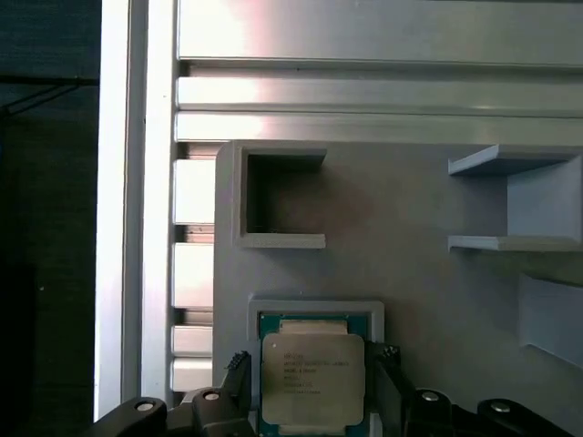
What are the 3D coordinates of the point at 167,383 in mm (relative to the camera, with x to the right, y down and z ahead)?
(-59, 77, 173)

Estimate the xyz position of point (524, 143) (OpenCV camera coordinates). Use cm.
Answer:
(11.3, -3.9, 17.3)

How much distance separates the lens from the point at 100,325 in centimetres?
17.2

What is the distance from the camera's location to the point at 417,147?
167 mm

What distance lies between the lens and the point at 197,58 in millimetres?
173

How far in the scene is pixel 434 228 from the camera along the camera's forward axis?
0.544 feet

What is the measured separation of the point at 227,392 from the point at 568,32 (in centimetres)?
21.9

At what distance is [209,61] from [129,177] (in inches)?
2.67

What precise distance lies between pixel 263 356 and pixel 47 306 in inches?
42.98

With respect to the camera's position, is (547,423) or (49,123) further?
(49,123)

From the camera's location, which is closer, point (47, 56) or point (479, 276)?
point (479, 276)

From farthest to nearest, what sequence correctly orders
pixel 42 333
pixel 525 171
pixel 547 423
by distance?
pixel 42 333
pixel 525 171
pixel 547 423

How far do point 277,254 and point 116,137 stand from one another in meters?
0.096

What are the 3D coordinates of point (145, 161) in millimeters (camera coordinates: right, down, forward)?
(-70, -30, 174)

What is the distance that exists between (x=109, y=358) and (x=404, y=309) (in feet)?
0.465

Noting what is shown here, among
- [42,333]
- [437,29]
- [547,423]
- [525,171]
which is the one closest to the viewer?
[547,423]

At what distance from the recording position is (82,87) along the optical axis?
100.8cm

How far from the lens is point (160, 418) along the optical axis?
0.100 meters

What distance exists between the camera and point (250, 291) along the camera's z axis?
0.166 metres

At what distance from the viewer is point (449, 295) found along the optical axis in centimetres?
16.5

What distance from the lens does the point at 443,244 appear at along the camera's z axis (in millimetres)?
166

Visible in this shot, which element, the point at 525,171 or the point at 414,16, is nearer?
the point at 525,171

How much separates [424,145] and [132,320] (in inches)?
6.39
